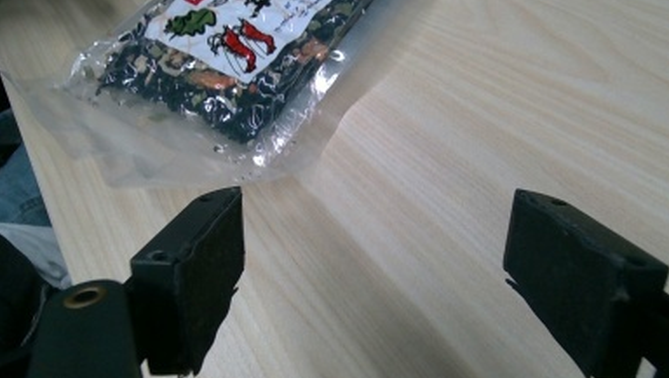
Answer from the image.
Tell me how far into the scene the surface at (377,251) sits, measured from the camera. Answer in m. A rough figure will do.

around 0.15 m

Tell me how far into the scene the surface at (455,108) sits, measured from the camera. Answer in m. A rough figure will do.

around 0.17 m

Tell me how far into the scene the surface at (162,272) sits, measured from the camera. Answer in m. A rough figure will do.

around 0.06 m

